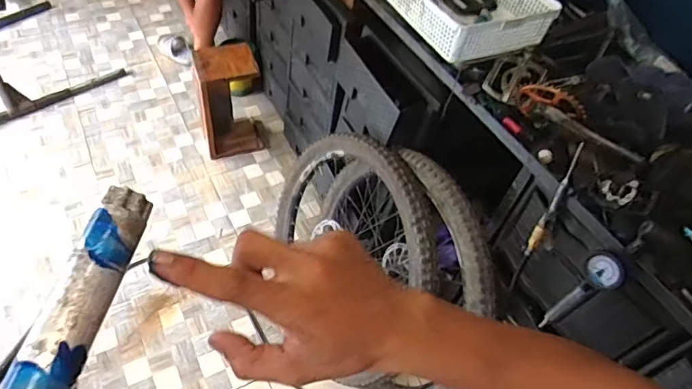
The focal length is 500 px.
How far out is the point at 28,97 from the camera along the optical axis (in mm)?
2013

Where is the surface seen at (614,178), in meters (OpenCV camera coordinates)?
(0.456, -0.028, 0.891)

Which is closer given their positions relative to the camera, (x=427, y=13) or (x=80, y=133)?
(x=427, y=13)

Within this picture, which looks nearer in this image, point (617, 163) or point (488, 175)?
point (617, 163)

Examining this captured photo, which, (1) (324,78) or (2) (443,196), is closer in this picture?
(2) (443,196)

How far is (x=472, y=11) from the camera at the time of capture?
1.102 meters

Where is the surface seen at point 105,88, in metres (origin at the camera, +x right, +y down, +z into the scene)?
(-1.080, -0.474, 2.147)

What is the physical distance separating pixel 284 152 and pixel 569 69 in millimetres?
1216

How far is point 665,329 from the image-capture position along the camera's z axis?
811 mm

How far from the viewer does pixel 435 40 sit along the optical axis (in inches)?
38.29

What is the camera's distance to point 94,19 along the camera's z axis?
2.424 m

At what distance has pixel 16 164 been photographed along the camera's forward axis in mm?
1781

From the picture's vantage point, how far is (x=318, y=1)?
145.1cm

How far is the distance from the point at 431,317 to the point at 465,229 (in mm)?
781

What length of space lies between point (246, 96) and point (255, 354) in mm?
1987

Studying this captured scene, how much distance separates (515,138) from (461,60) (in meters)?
0.181

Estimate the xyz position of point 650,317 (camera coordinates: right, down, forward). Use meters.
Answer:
(0.493, 0.199, 0.860)

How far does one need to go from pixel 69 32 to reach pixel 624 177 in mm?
2455

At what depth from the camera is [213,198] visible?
1.849m

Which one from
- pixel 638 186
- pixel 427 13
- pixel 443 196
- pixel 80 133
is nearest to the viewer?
pixel 638 186

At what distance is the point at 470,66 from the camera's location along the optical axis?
105.5 centimetres

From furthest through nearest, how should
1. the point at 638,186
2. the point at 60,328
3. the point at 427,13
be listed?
the point at 427,13 → the point at 638,186 → the point at 60,328
